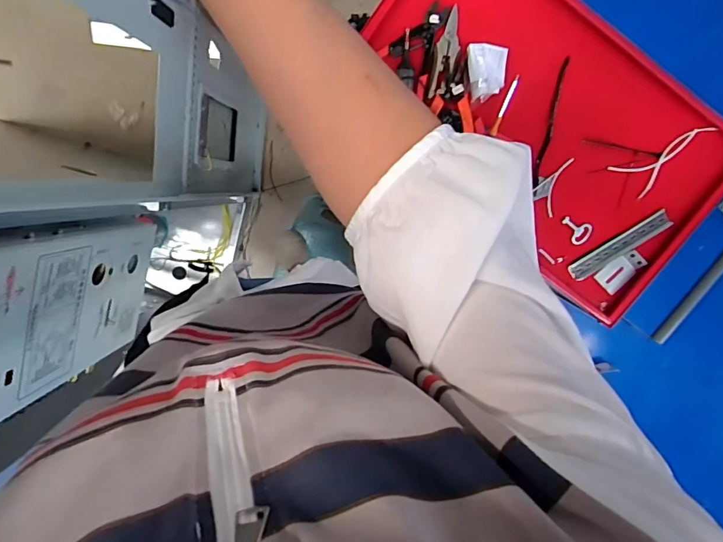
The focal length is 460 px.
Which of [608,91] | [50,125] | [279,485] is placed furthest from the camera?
[50,125]

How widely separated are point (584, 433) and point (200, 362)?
0.586ft

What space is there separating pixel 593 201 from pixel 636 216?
8.2cm

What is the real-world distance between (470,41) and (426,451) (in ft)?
2.56

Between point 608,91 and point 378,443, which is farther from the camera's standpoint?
point 608,91

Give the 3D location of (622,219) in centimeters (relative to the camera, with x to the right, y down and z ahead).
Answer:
(49.5, -9.8, 84.7)

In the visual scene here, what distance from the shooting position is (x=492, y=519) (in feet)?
0.57

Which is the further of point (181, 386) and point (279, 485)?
point (181, 386)

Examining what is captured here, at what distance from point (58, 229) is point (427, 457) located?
0.76 m

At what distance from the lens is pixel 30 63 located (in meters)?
1.67

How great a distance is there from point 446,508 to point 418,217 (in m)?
0.13

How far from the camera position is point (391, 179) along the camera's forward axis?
240 mm

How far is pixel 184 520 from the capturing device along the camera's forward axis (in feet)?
0.60

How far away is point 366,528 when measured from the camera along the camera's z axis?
6.61 inches

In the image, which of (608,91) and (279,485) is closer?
(279,485)

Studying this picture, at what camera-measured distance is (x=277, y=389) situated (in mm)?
218

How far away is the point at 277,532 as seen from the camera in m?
0.18

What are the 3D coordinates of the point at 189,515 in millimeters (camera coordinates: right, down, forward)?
(-67, 96, 184)

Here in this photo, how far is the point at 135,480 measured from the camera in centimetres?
18.6

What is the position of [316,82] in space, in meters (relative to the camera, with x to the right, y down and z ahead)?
(-0.022, -0.092, 0.226)

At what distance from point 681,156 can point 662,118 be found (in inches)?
3.02

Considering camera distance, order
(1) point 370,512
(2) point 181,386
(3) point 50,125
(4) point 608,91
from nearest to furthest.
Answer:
(1) point 370,512 < (2) point 181,386 < (4) point 608,91 < (3) point 50,125

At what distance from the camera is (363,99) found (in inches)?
9.13
